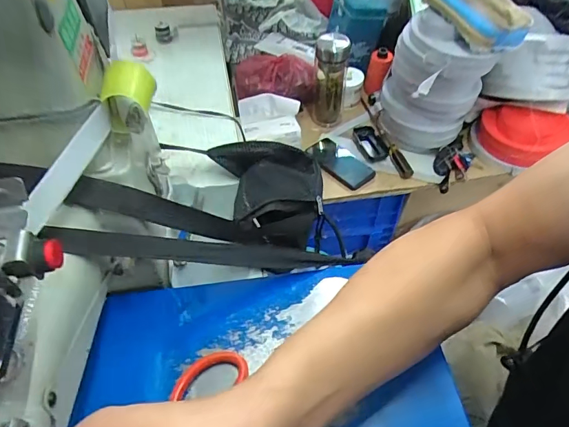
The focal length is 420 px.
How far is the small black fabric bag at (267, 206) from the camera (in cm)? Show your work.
Edges: (206, 151), (344, 257)
True span ~ 21.5 cm
Span in pixels = sqrt((344 - 206)**2 + (257 - 151)**2) = 174 px
Depth = focal length * true span / span in pixels = 420 * 21.5 / 174 = 51.9 cm
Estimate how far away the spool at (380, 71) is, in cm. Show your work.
Edges: (384, 47), (370, 94)
True span ~ 13.0 cm
Span in pixels = sqrt((384 - 370)**2 + (94 - 47)**2) = 49 px
Depth = focal length * true span / span in pixels = 420 * 13.0 / 49 = 111.4 cm
